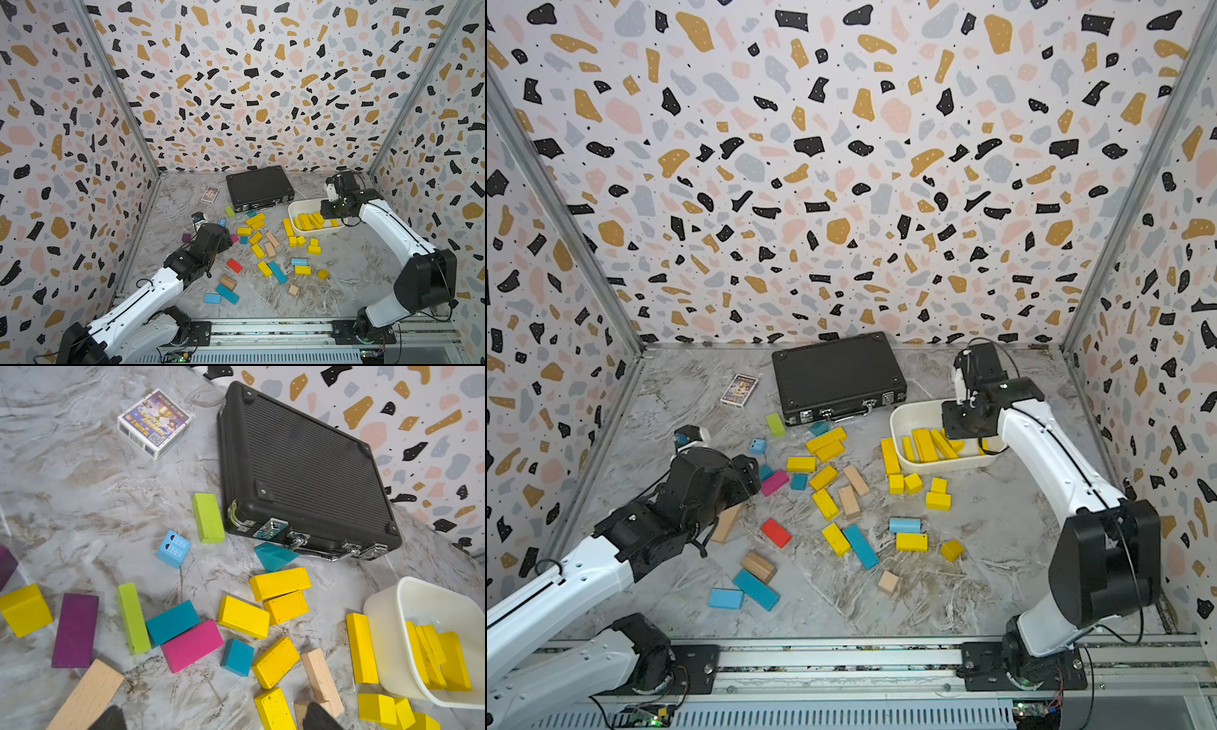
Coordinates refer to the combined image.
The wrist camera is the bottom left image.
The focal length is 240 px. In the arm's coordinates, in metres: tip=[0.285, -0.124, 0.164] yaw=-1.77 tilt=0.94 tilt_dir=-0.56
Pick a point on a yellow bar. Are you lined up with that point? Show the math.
Yellow bar: pixel (279, 724)
Going straight down, the gripper lands at: (143, 699)
Error right in the image ~ 0.139 m
Error up in the image ~ -0.025 m
Image right, in the arm's axes = (cos(yaw), sin(yaw)) = (cos(-1.77), sin(-1.77)) = (-0.198, -0.980)
Image up, in the arm's axes = (-sin(yaw), cos(yaw)) = (0.980, -0.198)
Move = error right * image right + error up * image up = 0.139 * (-0.198, -0.980) + (-0.025) * (0.980, -0.198) = (-0.052, -0.131) m
New position = tip + move = (0.285, -0.124) + (-0.052, -0.131) = (0.233, -0.255) m
Length of the move = sqrt((-0.052)**2 + (-0.131)**2) = 0.141 m
Lined up (within 0.02 m)? 0.141 >= 0.02, so no
